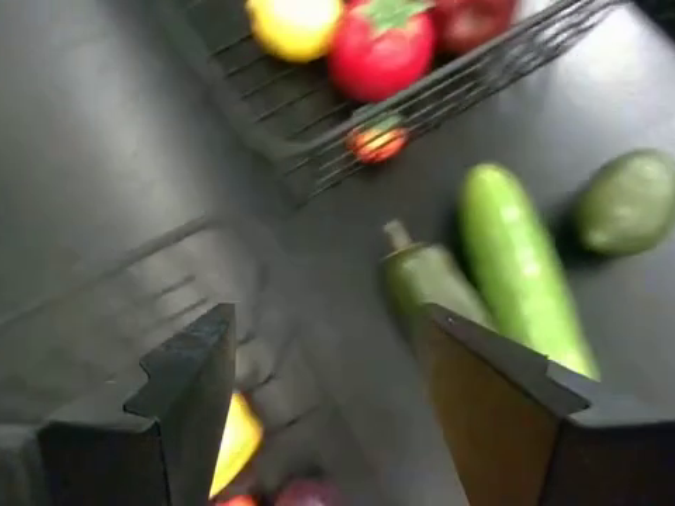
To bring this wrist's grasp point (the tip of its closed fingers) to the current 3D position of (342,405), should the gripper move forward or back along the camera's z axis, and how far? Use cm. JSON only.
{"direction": "forward", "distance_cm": 17.1}

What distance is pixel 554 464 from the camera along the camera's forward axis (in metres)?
0.064

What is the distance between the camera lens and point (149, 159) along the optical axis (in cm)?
33.5

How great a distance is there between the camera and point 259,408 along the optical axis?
0.277 meters

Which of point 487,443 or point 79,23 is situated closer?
point 487,443

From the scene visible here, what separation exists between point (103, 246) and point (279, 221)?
0.411ft

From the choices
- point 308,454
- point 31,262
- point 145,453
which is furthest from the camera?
point 31,262

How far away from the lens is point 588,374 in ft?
0.851

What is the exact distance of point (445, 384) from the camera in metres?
0.094

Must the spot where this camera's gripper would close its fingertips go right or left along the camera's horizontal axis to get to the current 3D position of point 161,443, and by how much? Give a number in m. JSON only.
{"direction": "left", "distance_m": 0.023}

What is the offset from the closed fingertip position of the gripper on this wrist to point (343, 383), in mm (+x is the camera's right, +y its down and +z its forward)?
(3, 62, 176)

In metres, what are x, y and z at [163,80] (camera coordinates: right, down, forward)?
(-0.141, -0.140, 0.360)

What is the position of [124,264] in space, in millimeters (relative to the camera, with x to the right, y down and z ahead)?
(-147, 8, 305)

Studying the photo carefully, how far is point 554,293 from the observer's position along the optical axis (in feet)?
0.880

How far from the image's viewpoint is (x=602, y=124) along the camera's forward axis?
353mm

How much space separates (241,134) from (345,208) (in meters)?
0.100

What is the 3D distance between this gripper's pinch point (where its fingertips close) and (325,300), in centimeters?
19.4

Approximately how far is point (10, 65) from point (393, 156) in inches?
13.09

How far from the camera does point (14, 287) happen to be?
297 mm

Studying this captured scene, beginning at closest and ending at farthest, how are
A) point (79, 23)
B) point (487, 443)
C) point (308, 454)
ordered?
point (487, 443), point (308, 454), point (79, 23)

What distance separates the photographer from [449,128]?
348mm

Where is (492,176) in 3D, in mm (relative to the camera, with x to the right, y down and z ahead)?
(92, -46, 285)

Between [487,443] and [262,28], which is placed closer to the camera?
[487,443]

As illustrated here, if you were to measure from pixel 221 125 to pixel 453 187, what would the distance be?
17.8 centimetres

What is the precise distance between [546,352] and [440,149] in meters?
0.158

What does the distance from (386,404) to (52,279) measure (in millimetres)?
238

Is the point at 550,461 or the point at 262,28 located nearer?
the point at 550,461
